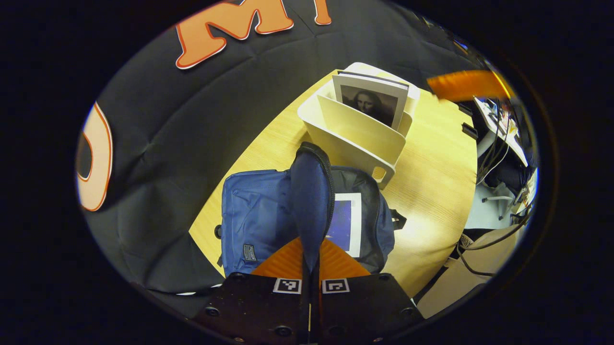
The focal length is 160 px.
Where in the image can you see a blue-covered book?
(346, 223)

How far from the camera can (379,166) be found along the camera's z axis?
0.298 metres

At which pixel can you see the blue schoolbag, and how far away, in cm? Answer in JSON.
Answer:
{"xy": [254, 215], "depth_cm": 34.0}

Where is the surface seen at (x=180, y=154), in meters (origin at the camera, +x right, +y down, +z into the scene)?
(-0.325, -0.058, 0.294)

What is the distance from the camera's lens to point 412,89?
313 mm

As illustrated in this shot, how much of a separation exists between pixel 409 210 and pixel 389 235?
0.393ft

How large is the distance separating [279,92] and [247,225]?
0.515m

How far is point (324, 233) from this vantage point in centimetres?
11.8

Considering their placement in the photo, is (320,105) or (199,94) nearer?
(199,94)

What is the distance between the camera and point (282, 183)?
369mm

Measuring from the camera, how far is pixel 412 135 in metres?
0.427

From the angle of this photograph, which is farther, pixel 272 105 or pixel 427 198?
pixel 272 105

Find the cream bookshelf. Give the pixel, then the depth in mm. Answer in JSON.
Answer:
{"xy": [354, 134], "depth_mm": 393}

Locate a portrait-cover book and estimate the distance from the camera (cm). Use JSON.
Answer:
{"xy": [371, 98], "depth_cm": 28.3}

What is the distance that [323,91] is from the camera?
335 millimetres

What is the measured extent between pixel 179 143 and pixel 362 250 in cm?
50.7

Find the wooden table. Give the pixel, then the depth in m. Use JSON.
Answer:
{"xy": [431, 157], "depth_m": 0.378}

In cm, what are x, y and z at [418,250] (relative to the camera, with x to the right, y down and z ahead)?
(30.8, 23.8, 29.0)

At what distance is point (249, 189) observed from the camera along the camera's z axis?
0.364 metres

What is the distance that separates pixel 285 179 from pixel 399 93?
0.341 m

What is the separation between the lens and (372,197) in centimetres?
32.0

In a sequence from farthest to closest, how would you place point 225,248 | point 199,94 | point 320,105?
point 320,105, point 225,248, point 199,94
